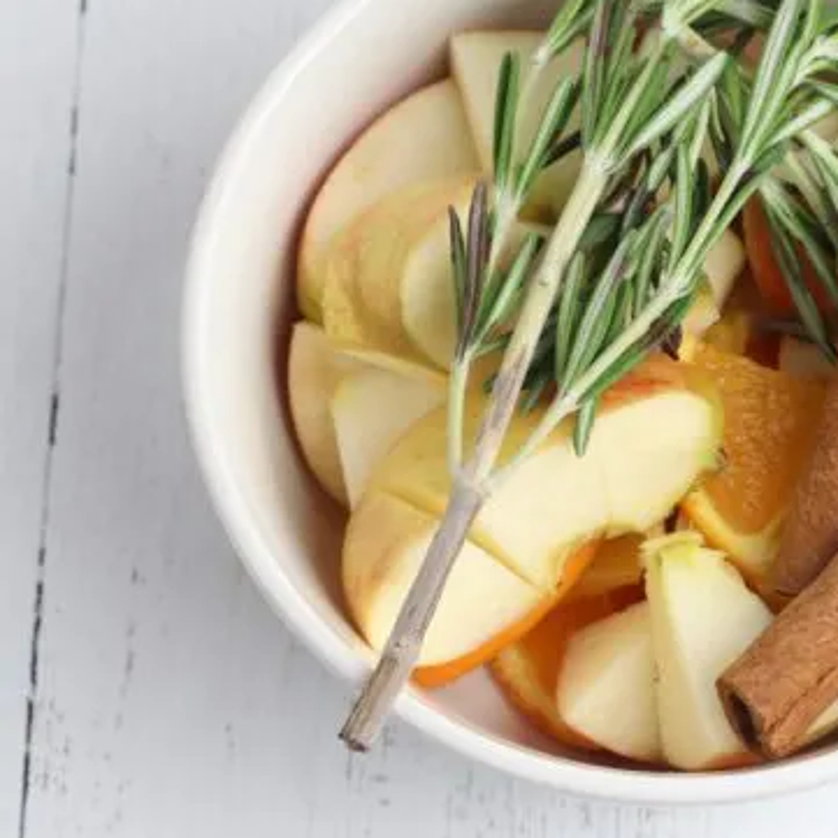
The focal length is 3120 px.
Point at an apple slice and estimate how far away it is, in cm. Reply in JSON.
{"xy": [572, 483], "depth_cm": 51.8}
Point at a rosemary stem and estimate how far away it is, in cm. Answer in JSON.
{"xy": [474, 467], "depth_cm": 49.7}
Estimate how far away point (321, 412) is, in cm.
55.0
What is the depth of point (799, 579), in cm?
54.1
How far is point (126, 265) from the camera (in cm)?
61.6
